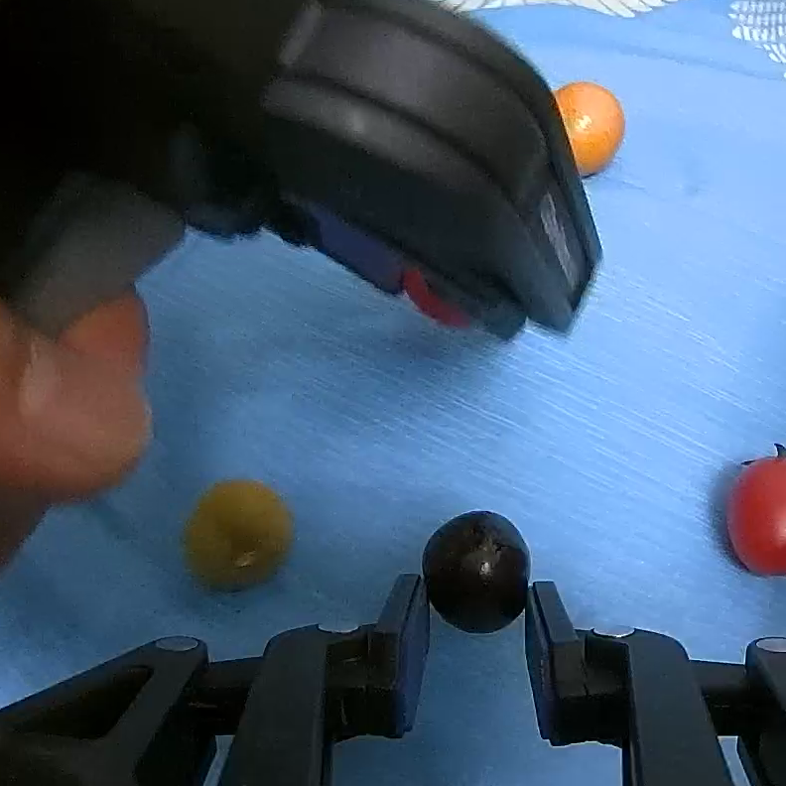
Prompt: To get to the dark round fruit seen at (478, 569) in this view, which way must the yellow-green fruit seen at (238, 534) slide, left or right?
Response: right

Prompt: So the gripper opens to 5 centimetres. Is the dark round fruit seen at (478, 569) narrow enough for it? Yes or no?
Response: Yes

